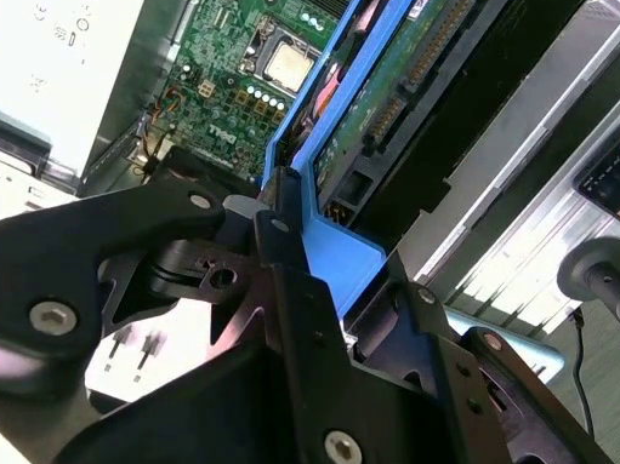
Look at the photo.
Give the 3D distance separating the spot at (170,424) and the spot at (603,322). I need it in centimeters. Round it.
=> I'd say 192 centimeters.
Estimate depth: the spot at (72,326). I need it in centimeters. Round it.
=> The camera is 7 centimeters from the spot at (72,326).
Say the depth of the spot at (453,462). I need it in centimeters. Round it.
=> 7 centimeters or so.
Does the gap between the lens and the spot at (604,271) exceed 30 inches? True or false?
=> False.
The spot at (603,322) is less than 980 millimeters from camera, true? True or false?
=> False.
